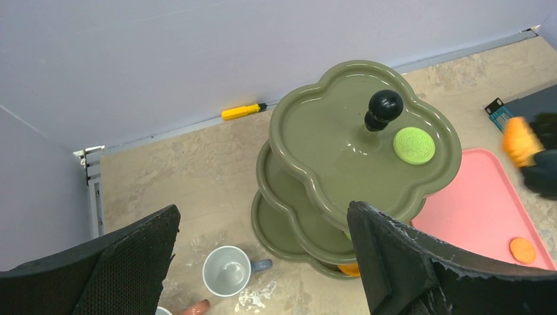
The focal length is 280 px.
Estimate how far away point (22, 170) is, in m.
0.426
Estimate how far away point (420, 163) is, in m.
0.298
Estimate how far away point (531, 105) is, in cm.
58.1
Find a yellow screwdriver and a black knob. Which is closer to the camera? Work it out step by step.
Yellow screwdriver: pixel (238, 111), depth ≈ 61.1 cm
Black knob: pixel (385, 107), depth ≈ 24.4 cm
Comparison: 24.4 < 61.1
Answer: black knob
